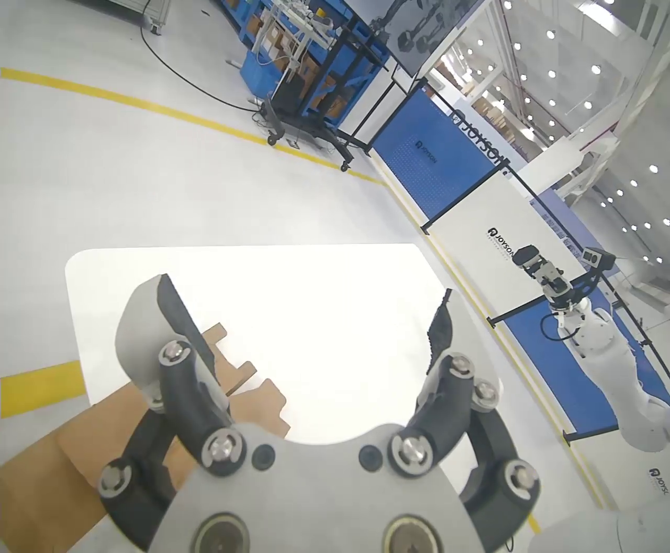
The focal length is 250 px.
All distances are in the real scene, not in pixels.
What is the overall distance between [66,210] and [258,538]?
4.055 ft

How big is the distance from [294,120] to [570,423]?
4.334m

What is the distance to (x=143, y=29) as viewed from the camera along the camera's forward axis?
189.6 cm

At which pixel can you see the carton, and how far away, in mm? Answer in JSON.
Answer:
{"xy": [264, 405], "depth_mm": 278}

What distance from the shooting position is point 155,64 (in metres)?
1.700

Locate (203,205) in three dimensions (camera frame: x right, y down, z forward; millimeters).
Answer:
(-592, -386, 1253)

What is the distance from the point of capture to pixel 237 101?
7.107 feet

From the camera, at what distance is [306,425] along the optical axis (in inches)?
12.67

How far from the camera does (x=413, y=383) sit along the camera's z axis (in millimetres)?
522

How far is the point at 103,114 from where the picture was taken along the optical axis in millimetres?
1164

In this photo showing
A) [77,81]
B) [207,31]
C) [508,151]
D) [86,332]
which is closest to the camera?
[86,332]

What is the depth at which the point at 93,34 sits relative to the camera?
145.0 centimetres

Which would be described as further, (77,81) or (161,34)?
(161,34)

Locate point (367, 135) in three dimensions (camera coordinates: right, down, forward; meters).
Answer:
(0.701, -2.147, 3.643)

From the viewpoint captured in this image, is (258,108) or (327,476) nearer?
(327,476)

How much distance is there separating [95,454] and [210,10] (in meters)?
5.392

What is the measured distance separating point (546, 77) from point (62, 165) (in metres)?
7.171

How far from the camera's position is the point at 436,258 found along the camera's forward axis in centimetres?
308.5
